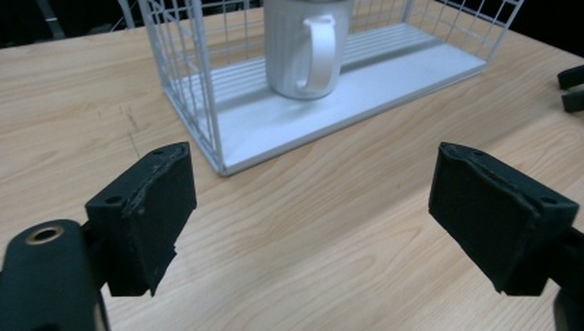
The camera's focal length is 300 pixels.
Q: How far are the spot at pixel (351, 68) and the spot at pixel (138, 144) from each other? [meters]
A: Best guess: 0.262 meters.
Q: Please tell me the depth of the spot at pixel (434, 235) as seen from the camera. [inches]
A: About 9.2 inches.
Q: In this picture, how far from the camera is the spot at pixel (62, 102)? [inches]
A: Somewhere near 12.5 inches.
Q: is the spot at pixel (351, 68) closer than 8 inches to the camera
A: nope
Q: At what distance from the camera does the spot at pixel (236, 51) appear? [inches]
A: Looks like 16.6 inches.
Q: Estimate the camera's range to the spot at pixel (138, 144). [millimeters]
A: Its depth is about 283 millimeters.
